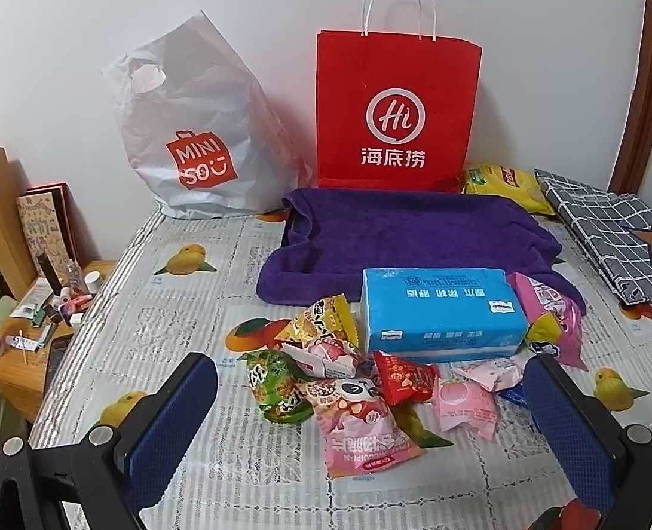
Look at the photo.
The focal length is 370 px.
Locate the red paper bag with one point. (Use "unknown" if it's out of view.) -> (x=397, y=112)
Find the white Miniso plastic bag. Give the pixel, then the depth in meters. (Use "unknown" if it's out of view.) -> (x=198, y=134), 0.46 metres
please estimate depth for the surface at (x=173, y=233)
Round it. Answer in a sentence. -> Measured from the camera, the surface at (x=173, y=233) is 0.53 metres away.
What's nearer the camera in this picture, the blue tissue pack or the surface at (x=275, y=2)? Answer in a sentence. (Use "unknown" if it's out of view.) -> Comparing the blue tissue pack with the surface at (x=275, y=2), the nearer to the camera is the blue tissue pack.
